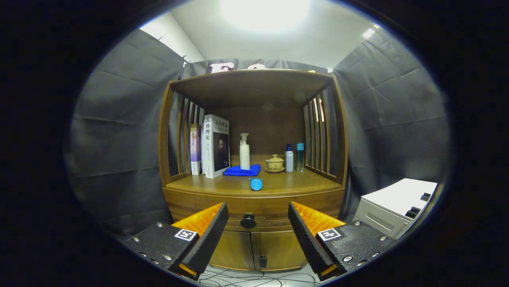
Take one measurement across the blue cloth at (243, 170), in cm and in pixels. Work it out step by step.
Actual size ~ 13.9 cm
Opposite edges: (226, 170), (260, 170)
Size in pixels = 260 - 226 = 34 px
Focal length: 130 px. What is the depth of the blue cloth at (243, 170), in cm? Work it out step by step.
Distance = focal length * actual size / size in pixels = 130 * 13.9 / 34 = 53.1 cm
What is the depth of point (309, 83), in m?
0.37
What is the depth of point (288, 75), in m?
0.33
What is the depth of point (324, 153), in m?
0.45
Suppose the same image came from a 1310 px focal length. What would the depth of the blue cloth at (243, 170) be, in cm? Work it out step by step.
Distance = focal length * actual size / size in pixels = 1310 * 13.9 / 34 = 535.6 cm
